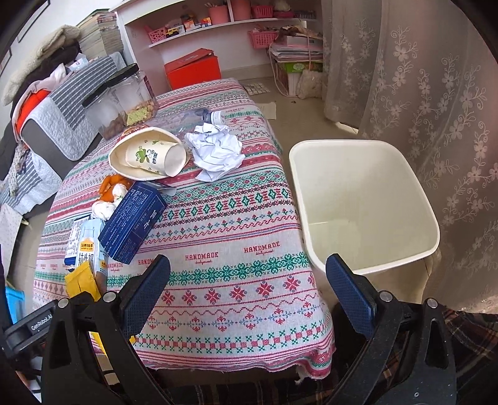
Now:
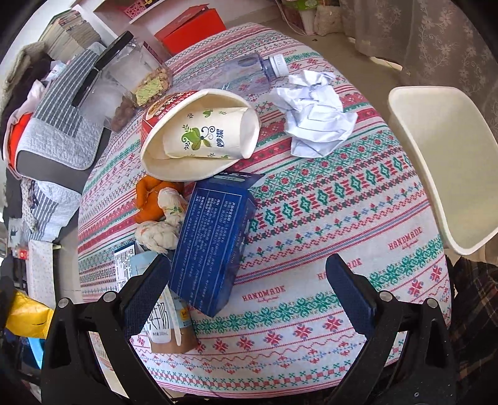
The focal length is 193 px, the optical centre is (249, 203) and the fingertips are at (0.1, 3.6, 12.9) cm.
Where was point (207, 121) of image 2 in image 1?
[152, 146]
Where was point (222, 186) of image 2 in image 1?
[146, 186]
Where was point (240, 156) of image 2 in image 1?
[165, 173]
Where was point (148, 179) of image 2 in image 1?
[114, 177]
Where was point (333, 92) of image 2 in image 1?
[237, 140]
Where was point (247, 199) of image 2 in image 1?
[157, 198]
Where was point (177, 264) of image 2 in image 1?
[106, 231]
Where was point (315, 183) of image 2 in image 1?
[206, 199]
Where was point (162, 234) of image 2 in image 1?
[106, 208]
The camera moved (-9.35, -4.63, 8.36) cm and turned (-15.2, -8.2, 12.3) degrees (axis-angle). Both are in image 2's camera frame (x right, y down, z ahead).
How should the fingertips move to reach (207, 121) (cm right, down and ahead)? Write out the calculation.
Same point in image 1: (152, 146)
Lens distortion: too large to triangulate
Depth by eye ≈ 16.0 cm
Right of the camera ≈ -3.8 cm
Down from the camera ≈ -7.5 cm
From the fingertips = (right, down, depth) - fingertips = (-3.8, -7.5, 16.0) - (0.1, 3.6, 12.9) = (-3.9, -11.1, 3.1) cm
Would closing now pinch that exact spot? no
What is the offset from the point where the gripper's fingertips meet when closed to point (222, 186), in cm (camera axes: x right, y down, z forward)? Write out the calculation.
Same point in image 1: (146, 186)
Lens distortion: too large to triangulate
Depth by eye ≈ 16.1 cm
Right of the camera = (x - centre x) × depth / focal length = (222 - 249) × 16.1 / 193 = -2.3 cm
Down from the camera = (y - centre y) × depth / focal length = (186 - 203) × 16.1 / 193 = -1.4 cm
From the fingertips = (right, down, depth) - fingertips = (-2.3, -1.4, 16.1) - (0.1, 3.6, 12.9) = (-2.4, -5.0, 3.2) cm
Would closing now pinch that exact spot? no
